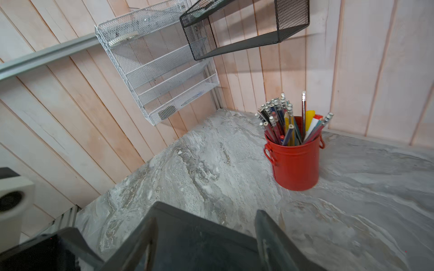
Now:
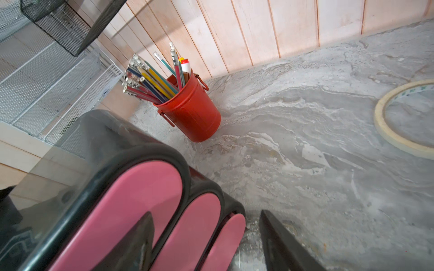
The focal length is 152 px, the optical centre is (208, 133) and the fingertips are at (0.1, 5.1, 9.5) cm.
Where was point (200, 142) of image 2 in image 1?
[288, 190]
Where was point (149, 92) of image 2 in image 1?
[278, 132]
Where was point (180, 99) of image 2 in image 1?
[299, 150]
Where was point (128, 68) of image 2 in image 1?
[276, 107]
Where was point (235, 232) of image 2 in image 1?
out of view
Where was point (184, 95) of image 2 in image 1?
[305, 149]
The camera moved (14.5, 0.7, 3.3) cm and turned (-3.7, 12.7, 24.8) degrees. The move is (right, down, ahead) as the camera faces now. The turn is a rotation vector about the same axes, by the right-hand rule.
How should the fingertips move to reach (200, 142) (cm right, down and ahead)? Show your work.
Match in image 1: (288, 190)
Lens distortion: small
With the camera's turn undone = (288, 190) rotated by (3.7, -12.7, -24.8) degrees = (261, 147)
Shift in x = 261 − 200 = 61 px
Pixels from centre = 261 − 208 = 53 px
Depth = (focal length × move right − pixels from centre × move ahead) ÷ shift = (152 × 14.5 − 53 × 3.3) ÷ 61 = (2204 − 174.9) ÷ 61 = 2029.1 ÷ 61 = 33.3 cm
Right of the camera ≈ -1.7 cm
Down from the camera ≈ 1.8 cm
Offset = (right, down, depth) − fingertips = (-1.7, 1.8, 33.3) − (0.1, 5.1, 9.5) = (-1.8, -3.3, 23.8) cm
Would closing now pinch that exact spot? no
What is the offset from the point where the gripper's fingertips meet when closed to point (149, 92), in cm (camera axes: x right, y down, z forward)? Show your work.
Match in image 1: (278, 132)
Lens distortion: small
With the camera's turn undone = (278, 132) rotated by (3.7, -12.7, -24.8) degrees = (233, 102)
Shift in x = 233 − 149 = 84 px
Pixels from centre = 233 − 208 = 25 px
Depth = (focal length × move right − pixels from centre × move ahead) ÷ shift = (152 × 14.5 − 25 × 3.3) ÷ 84 = (2204 − 82.5) ÷ 84 = 2121.5 ÷ 84 = 25.3 cm
Right of the camera ≈ -9.7 cm
Down from the camera ≈ -6.5 cm
Offset = (right, down, depth) − fingertips = (-9.7, -6.5, 25.3) − (0.1, 5.1, 9.5) = (-9.8, -11.6, 15.8) cm
Would closing now pinch that exact spot? no
